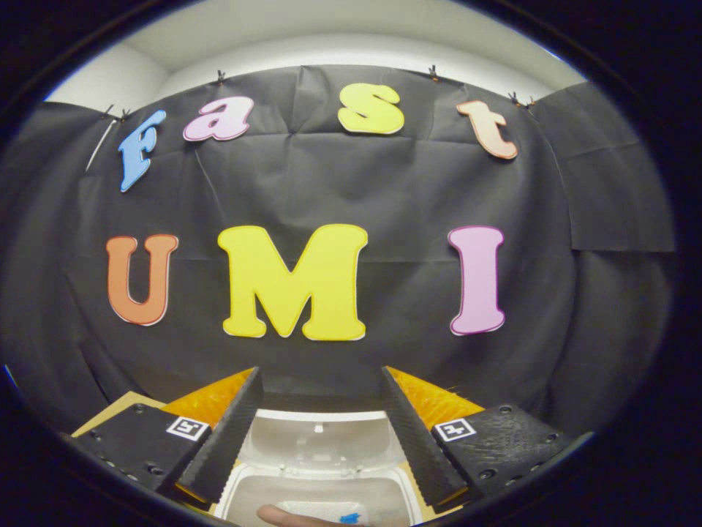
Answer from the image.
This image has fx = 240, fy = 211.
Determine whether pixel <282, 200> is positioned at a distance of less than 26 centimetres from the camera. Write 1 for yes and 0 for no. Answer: 0
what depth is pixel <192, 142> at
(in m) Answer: 0.490 metres.
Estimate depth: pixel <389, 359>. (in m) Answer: 0.519 metres.
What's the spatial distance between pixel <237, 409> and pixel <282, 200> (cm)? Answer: 50.9 centimetres.
